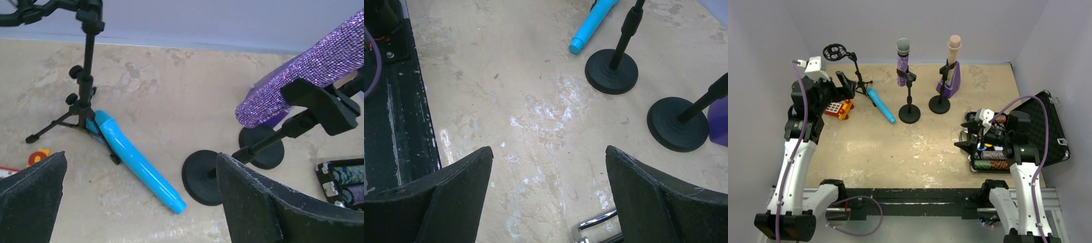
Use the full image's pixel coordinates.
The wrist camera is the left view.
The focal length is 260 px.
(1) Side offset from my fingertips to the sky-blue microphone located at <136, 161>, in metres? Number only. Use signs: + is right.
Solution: -0.023
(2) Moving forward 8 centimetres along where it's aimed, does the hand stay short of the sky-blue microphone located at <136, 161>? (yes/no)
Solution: yes
